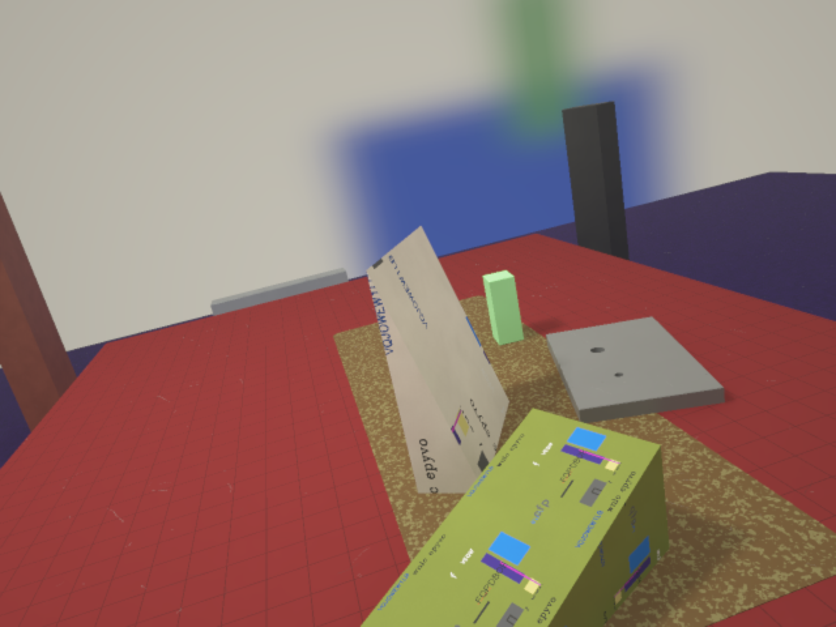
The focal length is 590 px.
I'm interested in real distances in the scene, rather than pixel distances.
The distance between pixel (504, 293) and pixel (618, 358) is 14 centimeters.
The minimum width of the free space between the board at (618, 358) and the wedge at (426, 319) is 5 centimeters.
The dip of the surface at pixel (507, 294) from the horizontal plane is 90 deg.
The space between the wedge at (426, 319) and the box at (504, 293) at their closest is 12 centimeters.
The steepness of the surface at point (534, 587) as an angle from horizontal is 18 deg.
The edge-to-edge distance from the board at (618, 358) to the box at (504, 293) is 3 centimeters.
